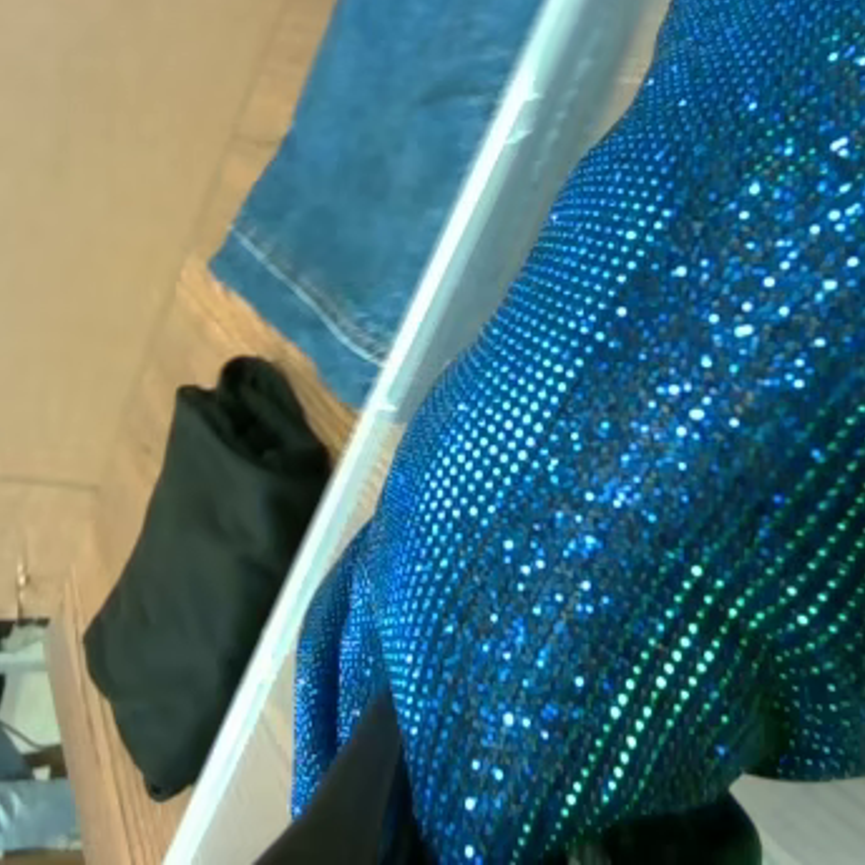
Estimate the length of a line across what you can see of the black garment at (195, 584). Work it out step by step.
Actual size ≈ 24.6 cm
Edges: (131, 753), (276, 372)
Size in pixels = √((276 − 131)² + (753 − 372)²) = 408 px
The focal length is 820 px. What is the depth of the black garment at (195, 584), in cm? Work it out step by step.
Depth = focal length × actual size ÷ size in pixels = 820 × 24.6 ÷ 408 = 49.4 cm
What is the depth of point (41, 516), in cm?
79.5
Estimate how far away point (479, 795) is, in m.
0.064
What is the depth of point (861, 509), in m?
0.067
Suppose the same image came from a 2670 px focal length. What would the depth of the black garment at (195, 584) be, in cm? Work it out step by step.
Depth = focal length × actual size ÷ size in pixels = 2670 × 24.6 ÷ 408 = 161.0 cm
